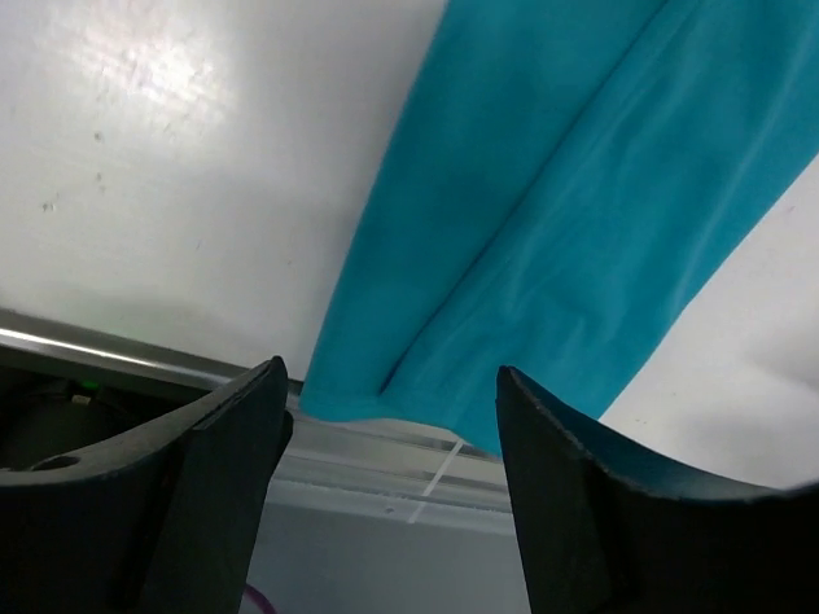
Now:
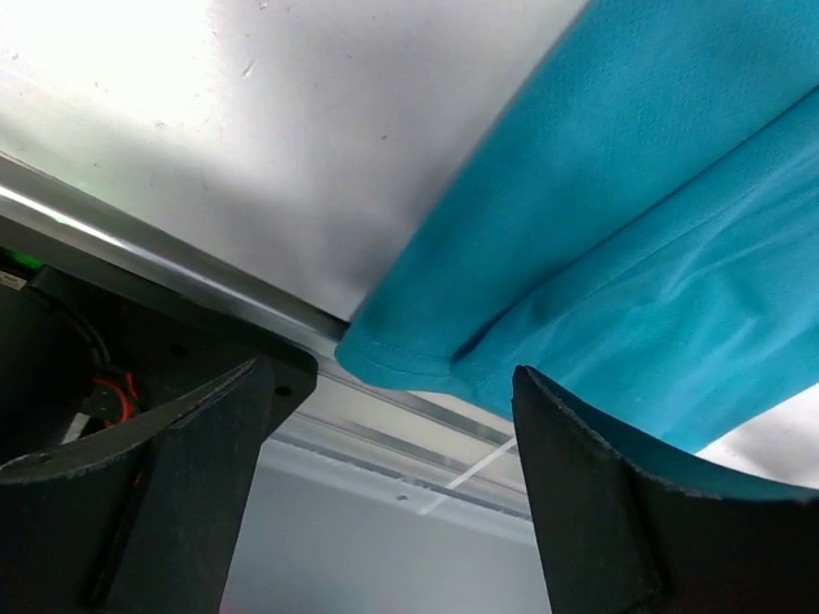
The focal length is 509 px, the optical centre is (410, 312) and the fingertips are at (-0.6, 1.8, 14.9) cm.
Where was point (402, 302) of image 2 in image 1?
[332, 359]
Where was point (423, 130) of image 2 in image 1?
[310, 253]
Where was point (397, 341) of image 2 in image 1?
[338, 386]
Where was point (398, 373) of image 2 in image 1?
[346, 410]
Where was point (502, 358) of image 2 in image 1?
[411, 384]
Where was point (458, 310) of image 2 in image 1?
[371, 357]
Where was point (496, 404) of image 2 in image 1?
[424, 419]
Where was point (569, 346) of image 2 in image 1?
[459, 365]
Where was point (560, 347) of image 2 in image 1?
[452, 368]
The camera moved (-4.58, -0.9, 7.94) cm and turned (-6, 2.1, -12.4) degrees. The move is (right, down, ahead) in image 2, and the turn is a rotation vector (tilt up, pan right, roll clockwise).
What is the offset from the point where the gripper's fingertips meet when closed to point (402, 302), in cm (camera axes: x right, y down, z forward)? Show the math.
Match in image 1: (332, 359)
Lens distortion: small
Corrected for the turn = (332, 359) rotated by (6, -2.1, 12.4) degrees = (311, 286)
Shift in x = 311 − 402 = -91 px
Pixels from centre = 311 − 410 = -99 px
Depth = (focal length × move right − pixels from centre × move ahead) / shift = (509 × (-4.58) − (-99) × 7.94) / (-91) = (-2331.22 − (-786.06)) / (-91) = -1545.16 / (-91) = 17.0 cm
Right of the camera = (x − centre x) × depth / focal length = (402 − 410) × 17.0 / 509 = -0.3 cm
Down from the camera = (y − centre y) × depth / focal length = (302 − 312) × 17.0 / 509 = -0.3 cm
Offset = (right, down, depth) − fingertips = (-0.3, -0.3, 17.0) − (-0.6, 1.8, 14.9) = (0.3, -2.1, 2.1) cm
Would closing now pinch that exact spot? no
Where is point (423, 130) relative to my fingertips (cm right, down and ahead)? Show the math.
Match in image 1: (310, 253)
Lens distortion: small
Corrected for the turn = (310, 253) rotated by (6, -2.1, 12.4) degrees = (310, 175)
Shift in x = 310 − 423 = -113 px
Pixels from centre = 310 − 410 = -100 px
Depth = (focal length × move right − pixels from centre × move ahead) / shift = (509 × (-4.58) − (-100) × 7.94) / (-113) = (-2331.22 − (-794)) / (-113) = -1537.22 / (-113) = 13.6 cm
Right of the camera = (x − centre x) × depth / focal length = (423 − 410) × 13.6 / 509 = 0.3 cm
Down from the camera = (y − centre y) × depth / focal length = (130 − 312) × 13.6 / 509 = -4.9 cm
Offset = (right, down, depth) − fingertips = (0.3, -4.9, 13.6) − (-0.6, 1.8, 14.9) = (0.9, -6.7, -1.3) cm
Would closing now pinch that exact spot? no
